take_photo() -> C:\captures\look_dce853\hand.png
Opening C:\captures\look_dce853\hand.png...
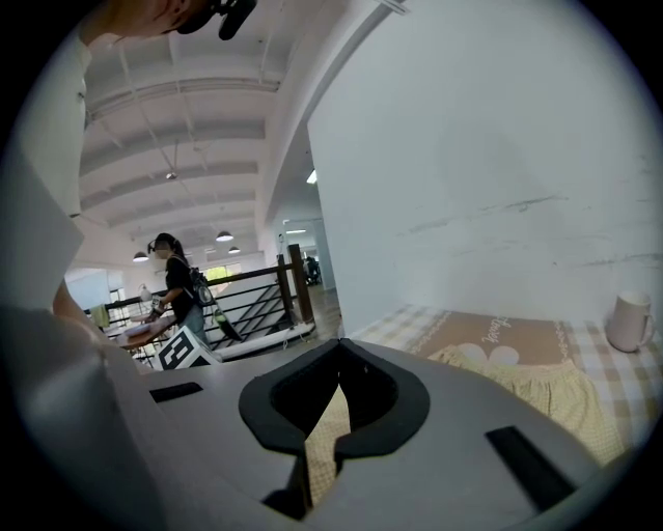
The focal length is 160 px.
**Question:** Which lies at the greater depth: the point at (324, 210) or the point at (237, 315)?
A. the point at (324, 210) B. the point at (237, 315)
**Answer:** B. the point at (237, 315)

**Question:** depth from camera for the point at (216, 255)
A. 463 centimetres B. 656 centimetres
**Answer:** A. 463 centimetres

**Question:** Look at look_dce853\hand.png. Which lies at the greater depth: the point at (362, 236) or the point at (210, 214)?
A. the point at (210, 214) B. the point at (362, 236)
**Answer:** A. the point at (210, 214)

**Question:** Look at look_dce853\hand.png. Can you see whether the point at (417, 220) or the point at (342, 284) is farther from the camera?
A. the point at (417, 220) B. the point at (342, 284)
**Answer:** B. the point at (342, 284)

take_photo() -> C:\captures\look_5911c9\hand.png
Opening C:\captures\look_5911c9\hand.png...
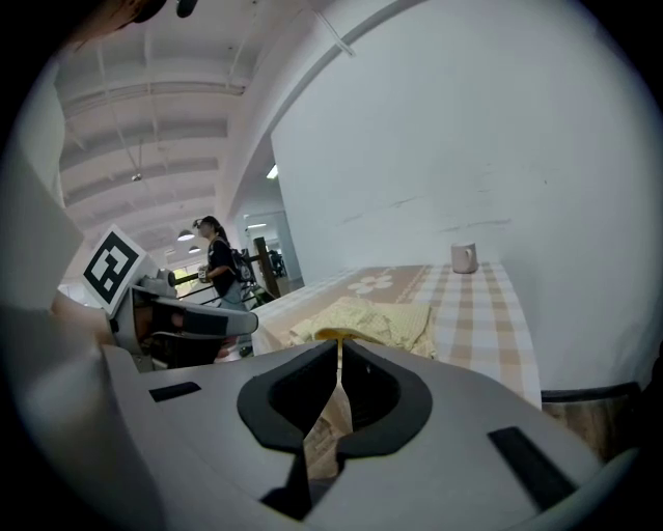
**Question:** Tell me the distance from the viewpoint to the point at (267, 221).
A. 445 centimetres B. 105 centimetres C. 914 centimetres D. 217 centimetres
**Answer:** A. 445 centimetres

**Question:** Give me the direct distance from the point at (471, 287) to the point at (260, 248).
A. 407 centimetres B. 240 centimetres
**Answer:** B. 240 centimetres

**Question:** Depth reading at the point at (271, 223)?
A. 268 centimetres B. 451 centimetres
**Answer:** B. 451 centimetres

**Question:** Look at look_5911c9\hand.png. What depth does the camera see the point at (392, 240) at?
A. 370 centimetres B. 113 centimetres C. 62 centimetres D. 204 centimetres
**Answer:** C. 62 centimetres

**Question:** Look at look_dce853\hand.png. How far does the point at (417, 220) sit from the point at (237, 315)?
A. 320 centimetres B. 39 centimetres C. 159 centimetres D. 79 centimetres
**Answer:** A. 320 centimetres

